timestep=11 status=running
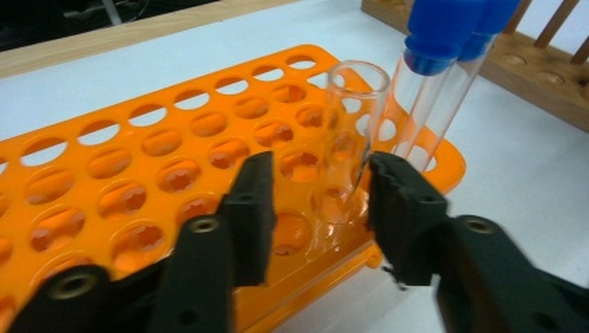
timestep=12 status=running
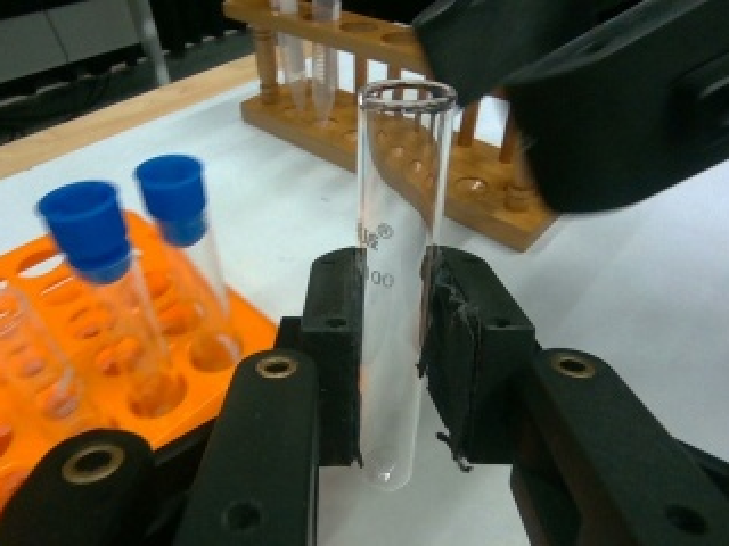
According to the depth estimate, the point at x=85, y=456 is 0.058 meters from the camera.
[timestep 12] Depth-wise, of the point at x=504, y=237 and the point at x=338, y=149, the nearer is the point at x=504, y=237.
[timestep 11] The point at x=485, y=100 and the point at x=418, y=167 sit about 0.156 meters from each other.
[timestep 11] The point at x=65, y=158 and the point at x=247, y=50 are 0.190 meters apart.
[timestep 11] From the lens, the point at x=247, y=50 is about 0.277 meters away.
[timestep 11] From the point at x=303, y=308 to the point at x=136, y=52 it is 0.267 meters.
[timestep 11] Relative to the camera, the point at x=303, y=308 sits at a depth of 0.123 meters.
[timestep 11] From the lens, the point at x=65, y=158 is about 0.127 meters away.
